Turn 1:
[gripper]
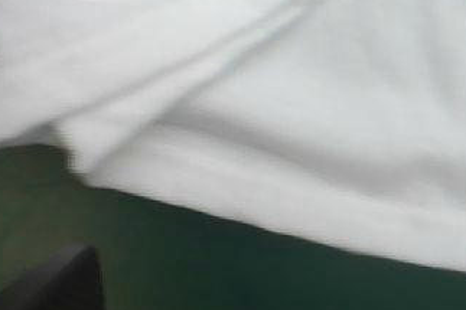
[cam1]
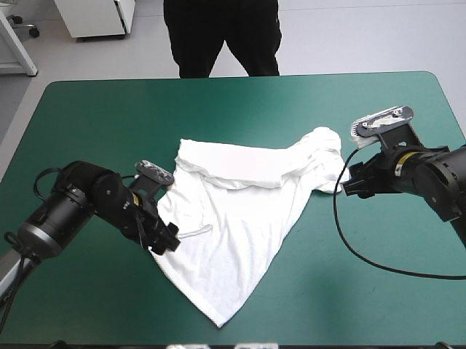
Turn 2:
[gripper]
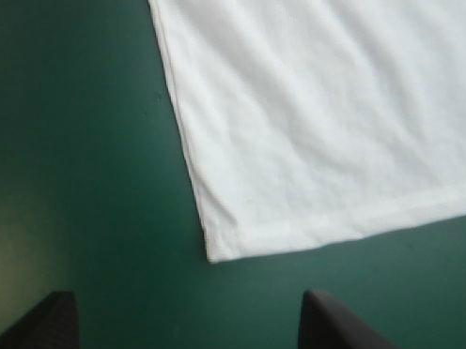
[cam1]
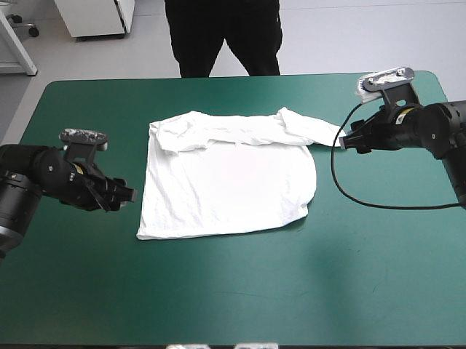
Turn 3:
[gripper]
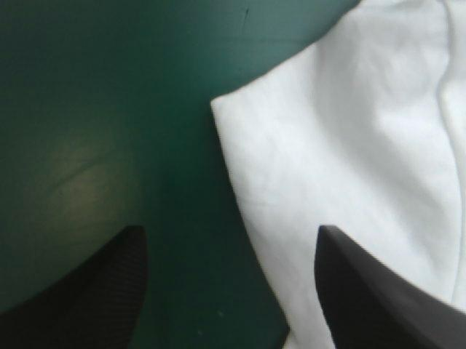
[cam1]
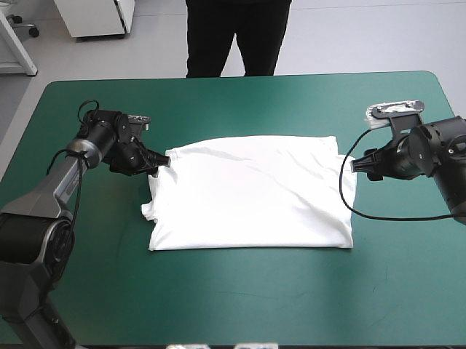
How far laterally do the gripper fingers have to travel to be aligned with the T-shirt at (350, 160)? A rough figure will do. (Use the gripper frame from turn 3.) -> Best guess: 49mm to the right.
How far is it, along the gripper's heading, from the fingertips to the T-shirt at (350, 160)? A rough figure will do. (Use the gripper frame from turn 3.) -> It's 40mm.
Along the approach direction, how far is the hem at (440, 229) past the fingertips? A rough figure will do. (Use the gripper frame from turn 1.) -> The hem at (440, 229): 110mm.
